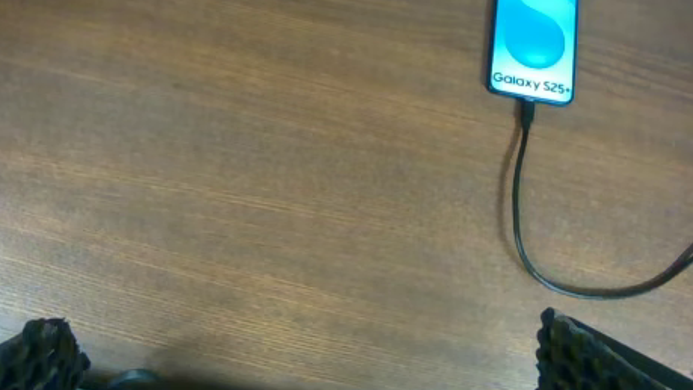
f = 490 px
Prompt: How far is the spot at pixel column 186, row 183 from me, looking through this camera (cm)?
Response: 37.2

Prompt: Is distance camera to the spot at pixel column 480, row 207 smaller than 20 centimetres? (Y/N)
Response: N

Prompt: Tell me the distance between the camera and the spot at pixel column 121, row 124. In cm, please.
Response: 37.1

